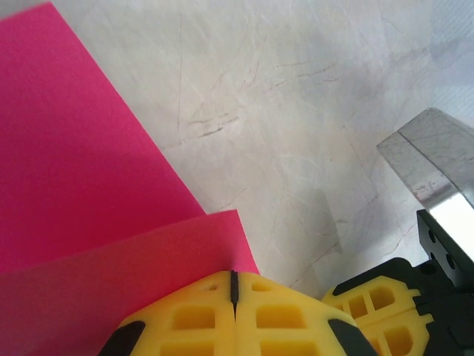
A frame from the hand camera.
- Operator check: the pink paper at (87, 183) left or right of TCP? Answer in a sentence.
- To line up with the pink paper at (87, 183), the gripper must shift left.
